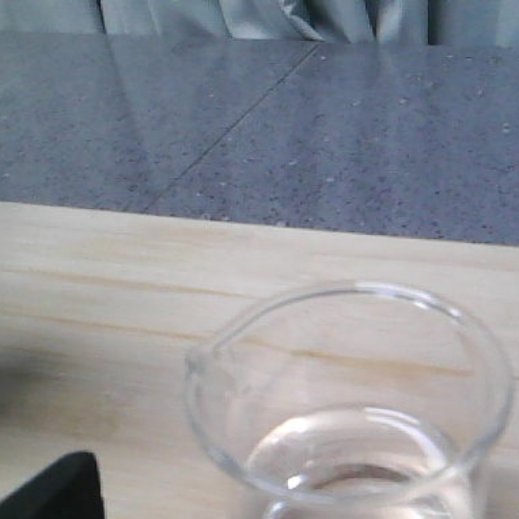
Q: If the gripper moves 5 cm in the direction it points, is it still short of the cutting board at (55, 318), or not?
A: yes
Q: Which way should I jog the tool to line it up with the cutting board, left or right?
A: left
